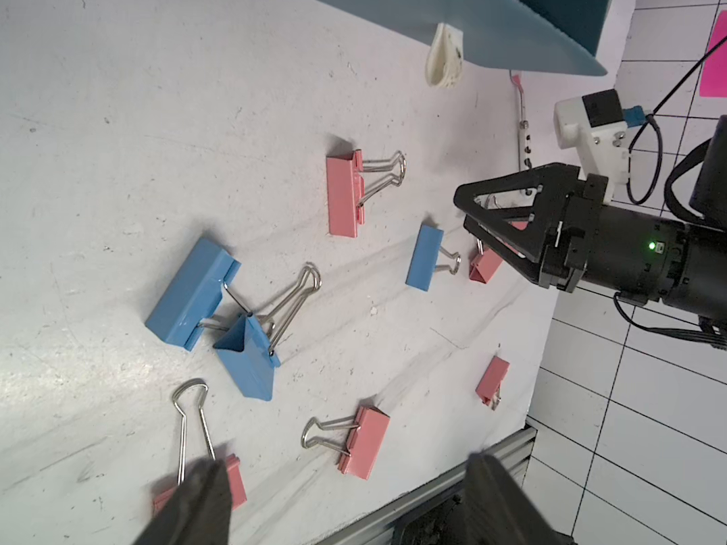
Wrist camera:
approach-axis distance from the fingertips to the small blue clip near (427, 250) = 28 cm.
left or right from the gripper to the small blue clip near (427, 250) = Right.
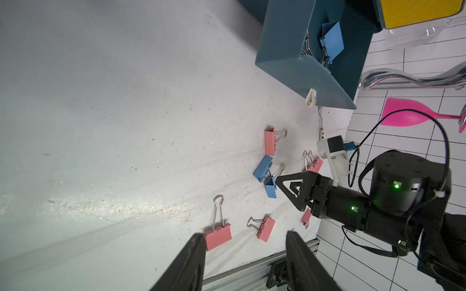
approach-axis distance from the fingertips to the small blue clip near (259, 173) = 22 cm.
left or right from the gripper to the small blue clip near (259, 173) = Right.
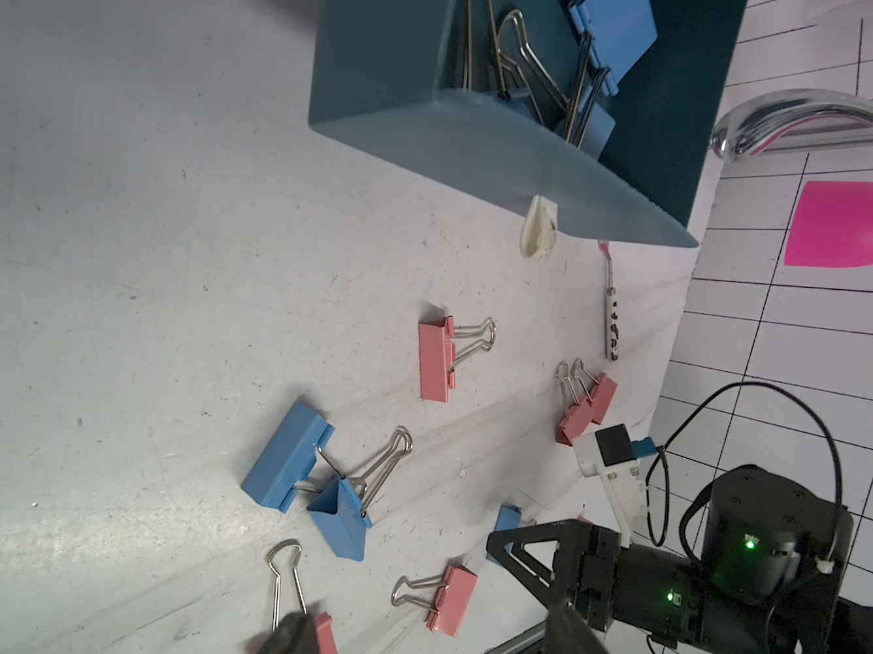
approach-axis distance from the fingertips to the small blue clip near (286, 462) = 12 cm.
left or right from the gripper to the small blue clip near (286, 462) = Left.
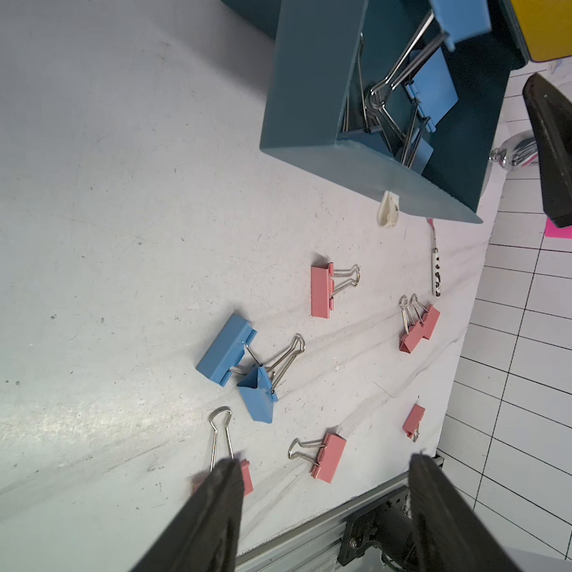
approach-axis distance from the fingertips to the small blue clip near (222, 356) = 14 cm.
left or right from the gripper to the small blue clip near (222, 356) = Left.
